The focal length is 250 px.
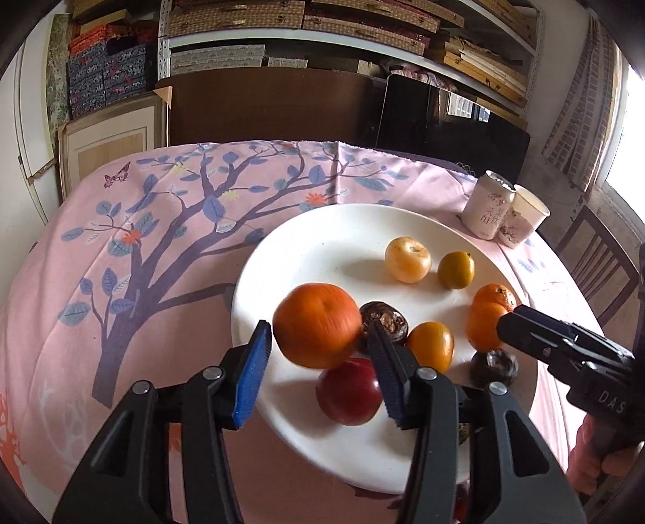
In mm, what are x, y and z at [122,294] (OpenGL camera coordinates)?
(-178, -26, -171)

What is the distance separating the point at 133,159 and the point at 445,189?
586mm

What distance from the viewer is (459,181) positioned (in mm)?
441

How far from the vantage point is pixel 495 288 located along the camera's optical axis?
17.8 centimetres

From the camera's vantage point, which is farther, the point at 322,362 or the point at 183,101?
the point at 183,101

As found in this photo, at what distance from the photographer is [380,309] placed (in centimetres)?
16.8

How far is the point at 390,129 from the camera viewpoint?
88.7cm

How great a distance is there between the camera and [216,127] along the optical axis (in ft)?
2.724

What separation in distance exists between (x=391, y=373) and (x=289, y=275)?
0.428ft

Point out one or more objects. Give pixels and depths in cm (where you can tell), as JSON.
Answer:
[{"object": "dark chestnut-like fruit", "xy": [383, 323]}, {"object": "white plate", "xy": [323, 230], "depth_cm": 23.1}, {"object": "large orange", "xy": [317, 325], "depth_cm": 10.3}, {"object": "red plum", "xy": [349, 391], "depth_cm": 11.1}]

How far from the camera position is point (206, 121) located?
2.633 feet

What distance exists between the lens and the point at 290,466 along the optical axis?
0.369 feet

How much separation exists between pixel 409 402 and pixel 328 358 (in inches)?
1.66

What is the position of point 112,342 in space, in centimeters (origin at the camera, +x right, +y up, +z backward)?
(-16.5, -6.2, -14.0)

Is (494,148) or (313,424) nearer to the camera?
(313,424)

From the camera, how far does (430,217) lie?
0.322 metres

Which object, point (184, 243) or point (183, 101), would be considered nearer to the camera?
point (184, 243)

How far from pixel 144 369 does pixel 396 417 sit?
0.167m
